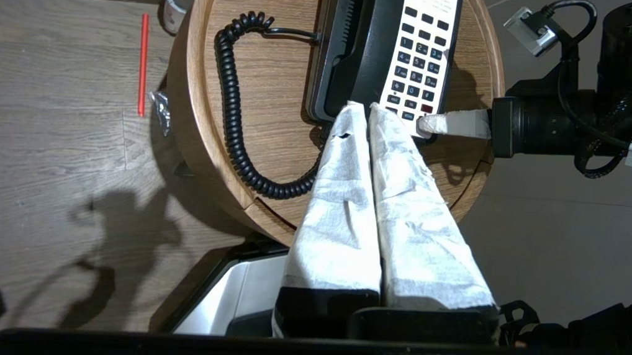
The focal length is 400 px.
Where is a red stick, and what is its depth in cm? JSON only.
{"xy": [143, 40], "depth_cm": 90.7}
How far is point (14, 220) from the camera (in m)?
0.756
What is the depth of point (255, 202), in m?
0.378
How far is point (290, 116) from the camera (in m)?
0.409
